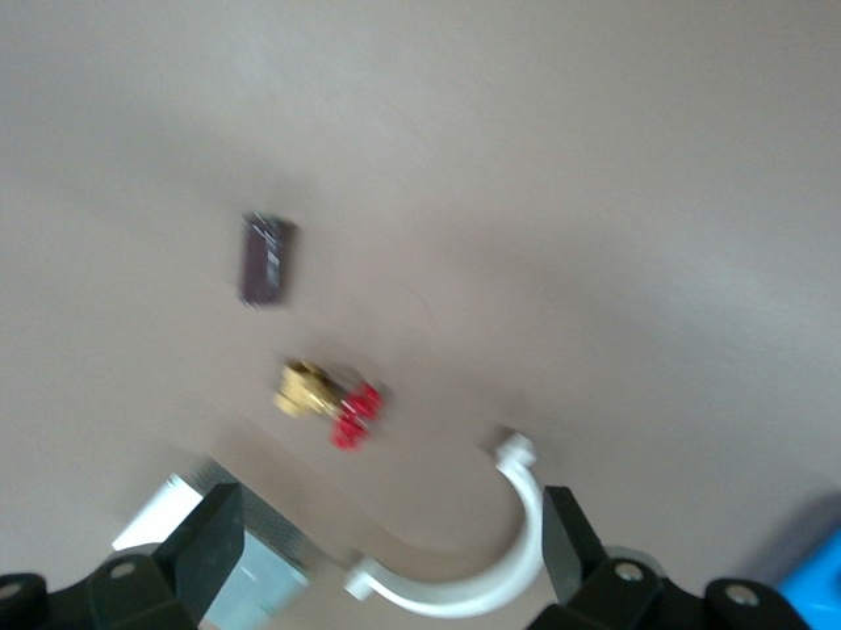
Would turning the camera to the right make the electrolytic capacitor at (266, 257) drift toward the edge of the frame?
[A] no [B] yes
B
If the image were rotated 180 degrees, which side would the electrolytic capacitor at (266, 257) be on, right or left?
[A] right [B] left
A
